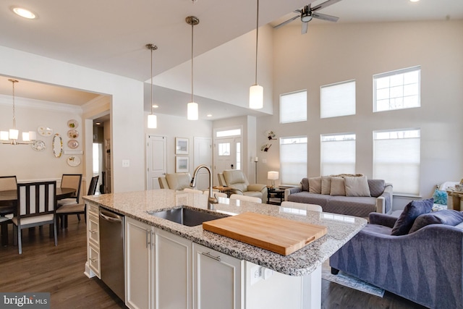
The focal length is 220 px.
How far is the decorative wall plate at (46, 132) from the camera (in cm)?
523.8
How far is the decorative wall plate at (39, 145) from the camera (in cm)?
514.8
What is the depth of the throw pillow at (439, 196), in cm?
424.6
